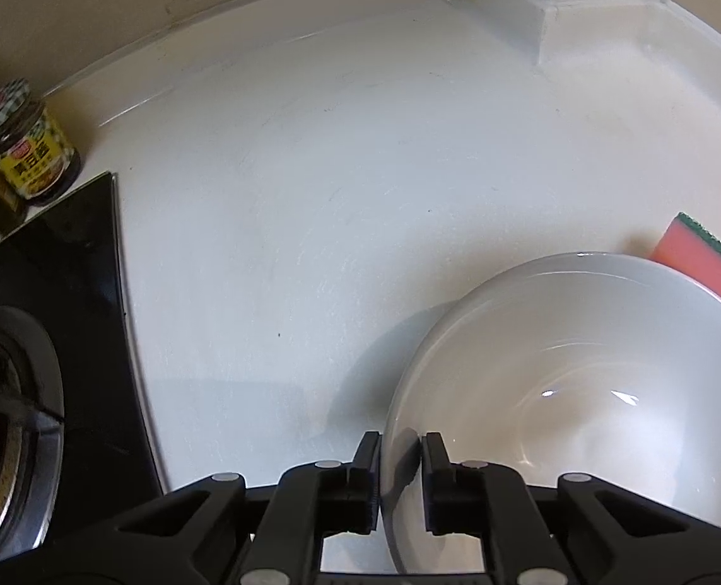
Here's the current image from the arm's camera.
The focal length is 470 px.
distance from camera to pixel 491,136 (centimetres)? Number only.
30.1
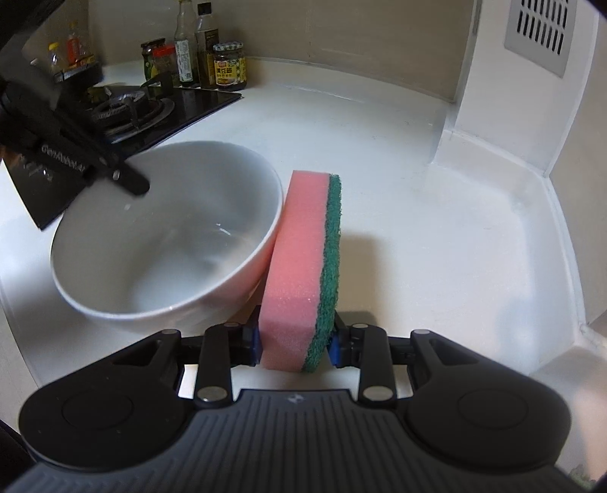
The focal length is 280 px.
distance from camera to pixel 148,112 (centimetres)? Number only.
40.4
